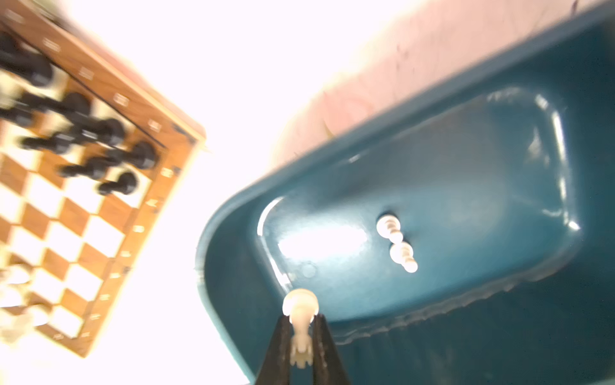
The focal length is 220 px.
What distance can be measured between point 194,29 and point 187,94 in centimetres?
3.8

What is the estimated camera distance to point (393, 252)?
0.161 metres

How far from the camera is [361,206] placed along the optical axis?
0.519 feet

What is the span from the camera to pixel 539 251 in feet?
0.512

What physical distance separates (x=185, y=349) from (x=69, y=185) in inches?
6.65

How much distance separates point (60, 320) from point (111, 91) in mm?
203

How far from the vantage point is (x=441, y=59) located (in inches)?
5.28

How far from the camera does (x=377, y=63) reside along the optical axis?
0.452 ft

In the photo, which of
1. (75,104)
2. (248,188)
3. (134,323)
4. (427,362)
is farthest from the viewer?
(134,323)

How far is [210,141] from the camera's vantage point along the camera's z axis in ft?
0.522

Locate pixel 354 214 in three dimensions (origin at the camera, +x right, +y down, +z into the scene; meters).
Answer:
(0.039, 0.008, 0.160)

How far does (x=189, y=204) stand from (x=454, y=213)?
201mm

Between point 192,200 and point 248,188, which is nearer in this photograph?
point 248,188

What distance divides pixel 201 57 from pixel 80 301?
8.58 inches

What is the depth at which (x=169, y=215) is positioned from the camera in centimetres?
17.7

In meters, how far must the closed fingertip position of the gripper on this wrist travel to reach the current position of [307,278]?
0.085

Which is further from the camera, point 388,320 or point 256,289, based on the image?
point 388,320

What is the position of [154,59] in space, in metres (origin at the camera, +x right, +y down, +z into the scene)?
(-0.101, -0.093, 0.148)

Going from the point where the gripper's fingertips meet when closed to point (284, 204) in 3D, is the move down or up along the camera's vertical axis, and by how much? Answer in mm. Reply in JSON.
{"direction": "up", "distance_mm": 49}

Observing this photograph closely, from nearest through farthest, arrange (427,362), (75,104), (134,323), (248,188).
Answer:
(248,188) < (75,104) < (427,362) < (134,323)

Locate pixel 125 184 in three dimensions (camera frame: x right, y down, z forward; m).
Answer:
(-0.122, -0.013, 0.150)

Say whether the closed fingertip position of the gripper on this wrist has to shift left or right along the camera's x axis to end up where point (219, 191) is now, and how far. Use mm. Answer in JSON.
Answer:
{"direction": "left", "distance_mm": 63}

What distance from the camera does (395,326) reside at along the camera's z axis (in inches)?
7.10

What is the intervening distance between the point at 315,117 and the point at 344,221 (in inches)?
2.91

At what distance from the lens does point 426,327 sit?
0.175 meters

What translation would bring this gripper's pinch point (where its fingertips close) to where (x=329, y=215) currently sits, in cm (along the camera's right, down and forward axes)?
(2.2, -4.2, 6.8)

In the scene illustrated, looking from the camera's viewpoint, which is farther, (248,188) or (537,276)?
(537,276)
